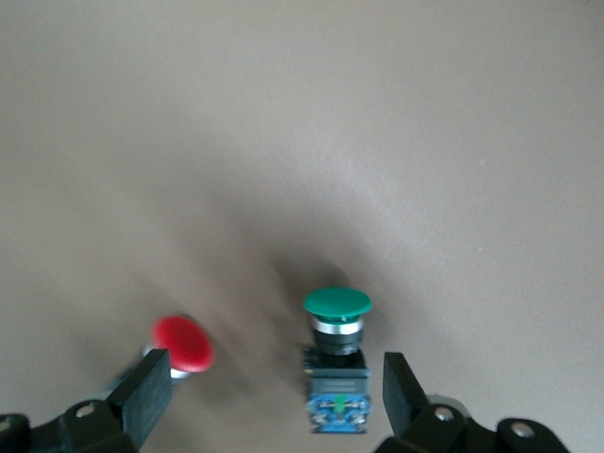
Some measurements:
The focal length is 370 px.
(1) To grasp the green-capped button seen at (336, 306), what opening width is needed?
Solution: 2.0cm
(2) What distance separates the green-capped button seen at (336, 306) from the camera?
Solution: 19.7cm
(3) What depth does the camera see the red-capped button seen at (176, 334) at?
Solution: 21.0cm
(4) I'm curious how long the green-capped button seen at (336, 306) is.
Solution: 3.6cm
